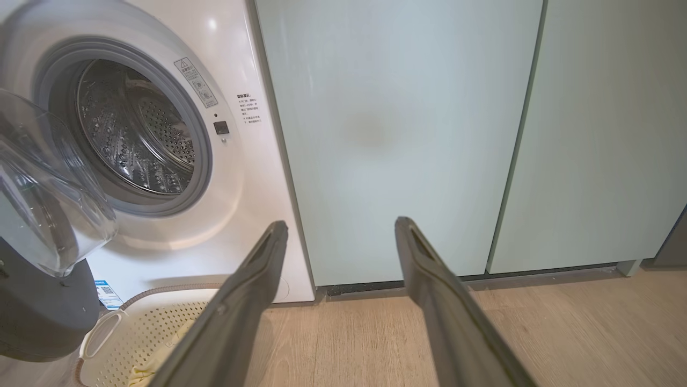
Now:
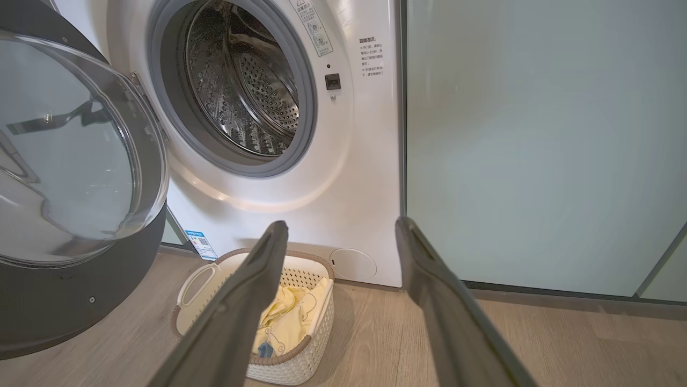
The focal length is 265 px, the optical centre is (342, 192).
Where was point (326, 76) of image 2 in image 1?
[215, 123]
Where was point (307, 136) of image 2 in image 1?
[205, 175]
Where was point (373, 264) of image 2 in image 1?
[286, 284]
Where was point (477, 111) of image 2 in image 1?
[338, 146]
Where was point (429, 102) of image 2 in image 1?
[301, 141]
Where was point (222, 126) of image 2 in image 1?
[122, 168]
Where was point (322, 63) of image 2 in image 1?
[210, 113]
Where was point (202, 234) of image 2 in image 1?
[105, 282]
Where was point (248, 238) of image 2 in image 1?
[158, 278]
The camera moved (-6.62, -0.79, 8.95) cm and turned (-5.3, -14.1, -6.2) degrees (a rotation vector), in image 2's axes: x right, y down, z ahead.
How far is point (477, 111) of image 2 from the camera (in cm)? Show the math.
Match in image 1: (338, 146)
Lens distortion: small
Without the rotation = (338, 146) rotated by (5.3, 14.1, 6.2) degrees = (412, 122)
Parallax in x = 412 - 477 = -65 px
Pixels from centre = 412 - 342 = 70 px
Depth = (focal length * move right - pixels from centre * move ahead) / parallax = (265 * (-6.62) - 70 * 8.95) / (-65) = (-1754.3 - 626.5) / (-65) = -2380.8 / (-65) = 36.6 cm
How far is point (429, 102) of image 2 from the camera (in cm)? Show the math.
Match in image 1: (301, 141)
Lens distortion: small
Without the rotation = (301, 141) rotated by (5.3, 14.1, 6.2) degrees = (374, 115)
Parallax in x = 374 - 429 = -55 px
Pixels from centre = 374 - 342 = 32 px
Depth = (focal length * move right - pixels from centre * move ahead) / parallax = (265 * (-6.62) - 32 * 8.95) / (-55) = (-1754.3 - 286.4) / (-55) = -2040.7 / (-55) = 37.1 cm
